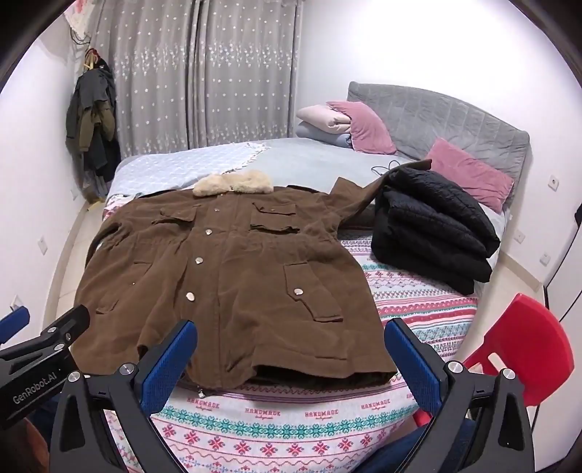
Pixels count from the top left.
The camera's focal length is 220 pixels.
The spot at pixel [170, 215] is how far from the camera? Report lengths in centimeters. about 50.2 centimeters
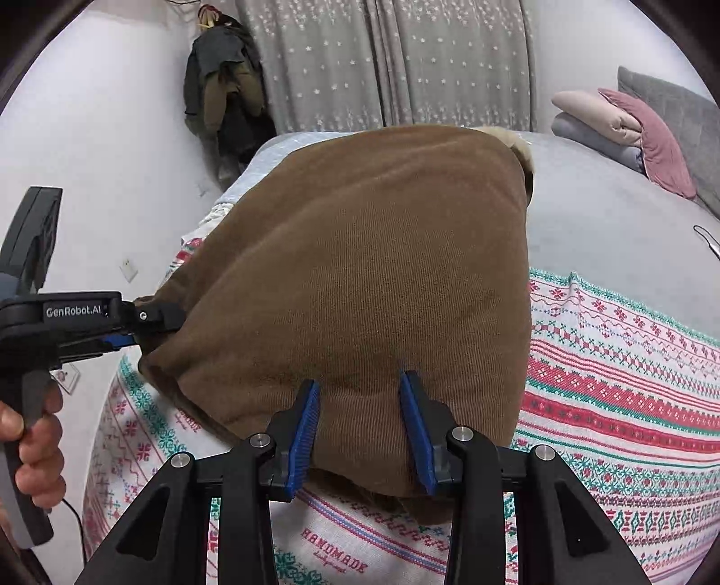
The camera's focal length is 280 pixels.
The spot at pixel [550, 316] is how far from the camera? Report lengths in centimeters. about 20.7 centimeters
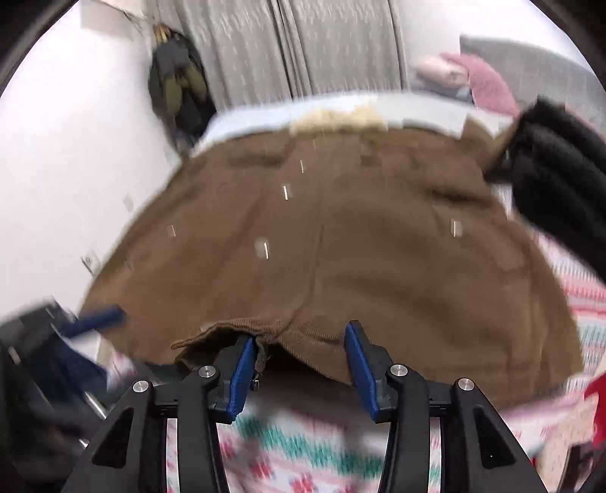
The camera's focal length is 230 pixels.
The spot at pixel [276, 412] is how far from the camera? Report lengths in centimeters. about 14.6 centimeters
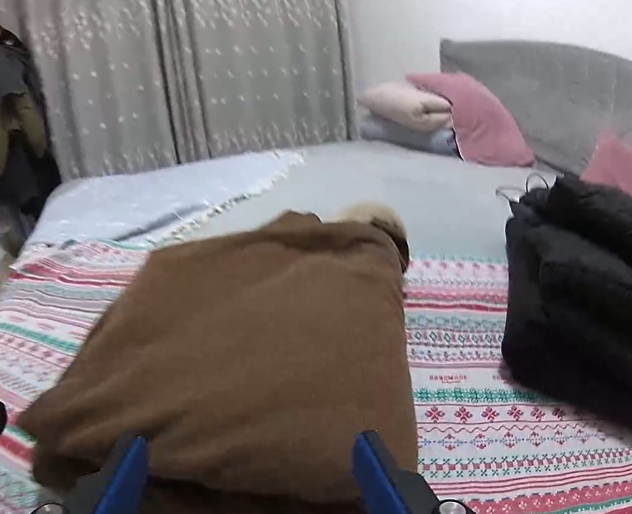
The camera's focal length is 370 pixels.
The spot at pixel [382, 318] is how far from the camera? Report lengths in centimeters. about 29.3 centimeters
